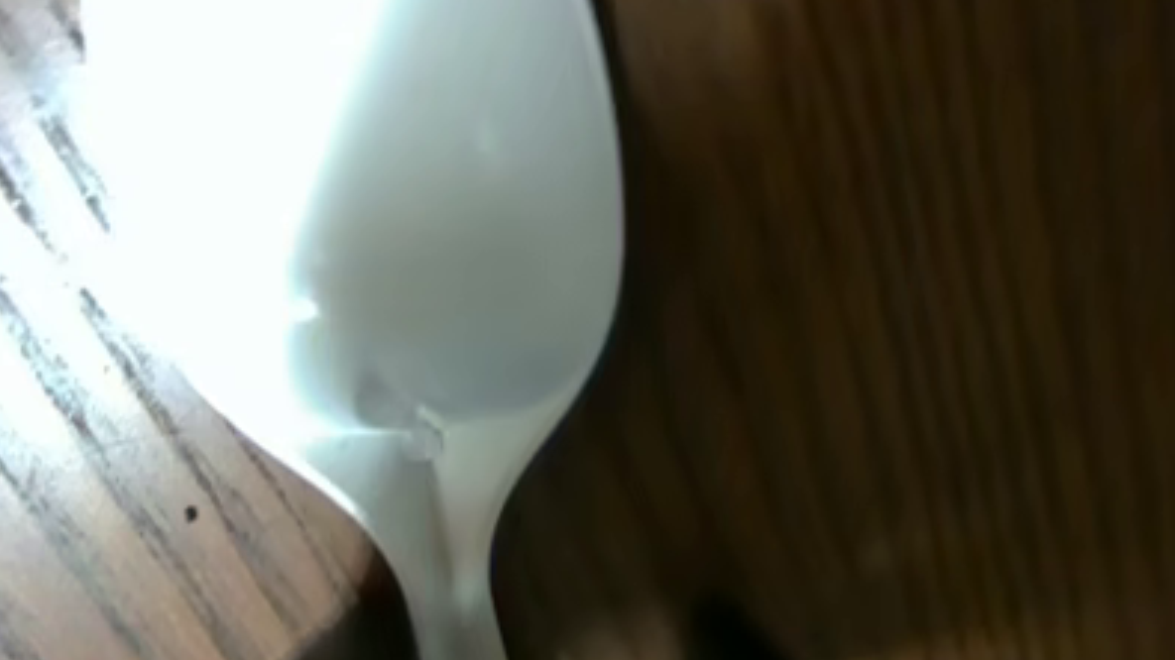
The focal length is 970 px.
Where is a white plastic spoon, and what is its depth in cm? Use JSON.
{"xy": [352, 102], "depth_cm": 7.0}
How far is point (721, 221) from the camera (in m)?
0.077
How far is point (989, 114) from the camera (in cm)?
7.4
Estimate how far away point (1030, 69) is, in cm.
7.2
